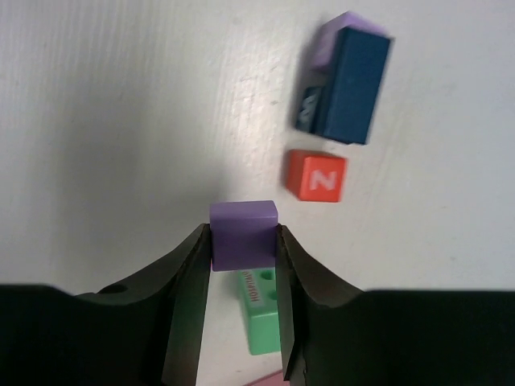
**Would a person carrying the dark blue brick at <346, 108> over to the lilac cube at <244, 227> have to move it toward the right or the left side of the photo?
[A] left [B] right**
A

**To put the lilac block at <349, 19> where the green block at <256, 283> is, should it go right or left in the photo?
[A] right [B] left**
B

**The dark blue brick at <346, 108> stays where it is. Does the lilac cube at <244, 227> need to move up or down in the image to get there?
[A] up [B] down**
A

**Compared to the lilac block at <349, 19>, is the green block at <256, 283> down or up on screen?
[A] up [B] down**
B

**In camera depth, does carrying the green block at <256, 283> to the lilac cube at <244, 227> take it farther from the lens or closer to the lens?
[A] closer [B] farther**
A

